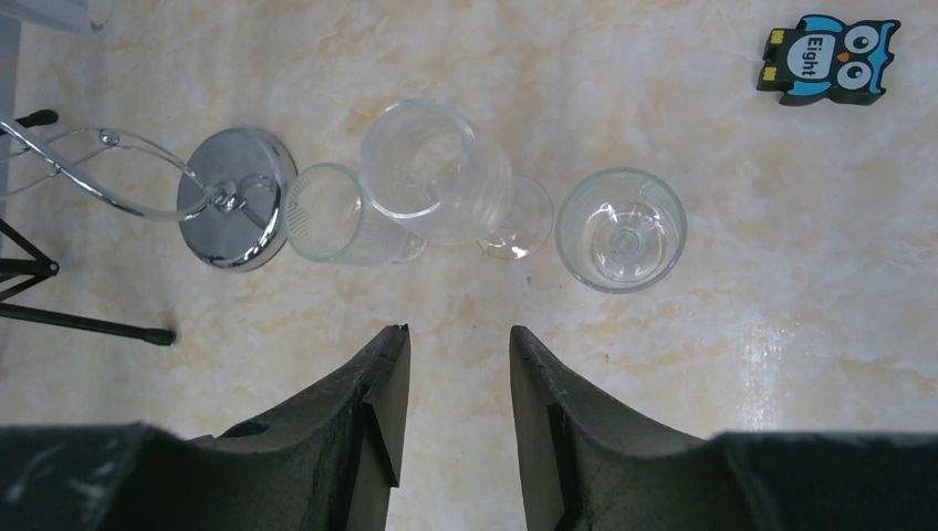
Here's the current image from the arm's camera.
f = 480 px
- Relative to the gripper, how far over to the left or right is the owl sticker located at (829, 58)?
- right 23.7 cm
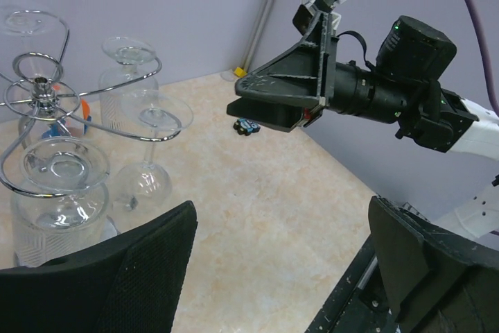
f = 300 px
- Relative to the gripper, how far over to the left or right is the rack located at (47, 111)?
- left 22.4 cm
